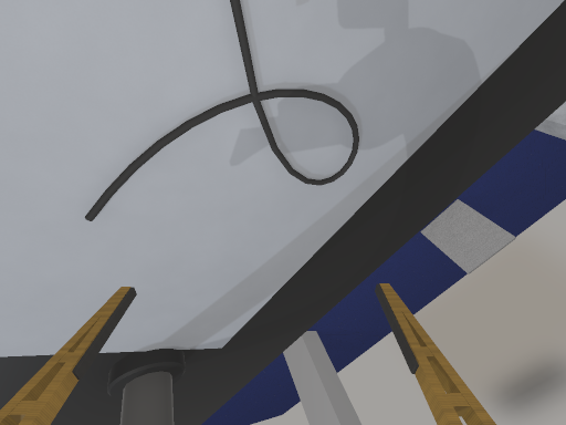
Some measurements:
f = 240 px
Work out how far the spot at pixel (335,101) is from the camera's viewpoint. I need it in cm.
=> ~18.7 cm
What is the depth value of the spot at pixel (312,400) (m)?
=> ~2.234 m
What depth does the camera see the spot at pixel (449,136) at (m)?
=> ~0.275 m
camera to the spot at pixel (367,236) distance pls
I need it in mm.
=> ~342 mm
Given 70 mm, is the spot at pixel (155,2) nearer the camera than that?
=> no
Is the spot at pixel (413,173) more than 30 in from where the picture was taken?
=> no
